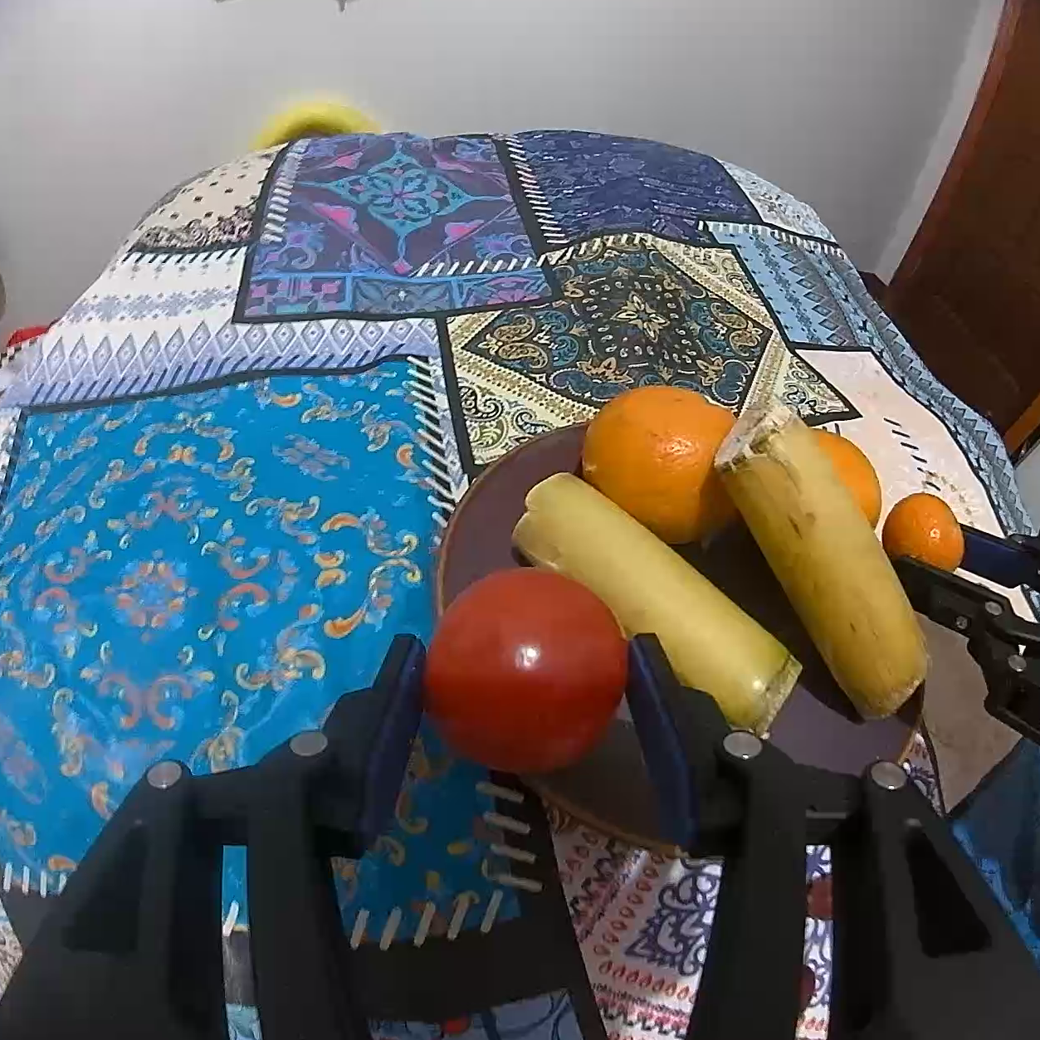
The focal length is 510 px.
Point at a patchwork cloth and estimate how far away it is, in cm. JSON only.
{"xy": [187, 526], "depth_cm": 17.4}
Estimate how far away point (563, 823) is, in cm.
13.9
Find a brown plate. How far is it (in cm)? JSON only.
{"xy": [607, 788], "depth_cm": 12.5}
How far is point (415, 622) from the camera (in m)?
0.163
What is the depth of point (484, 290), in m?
0.302
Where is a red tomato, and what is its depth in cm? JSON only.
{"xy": [529, 657], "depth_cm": 9.9}
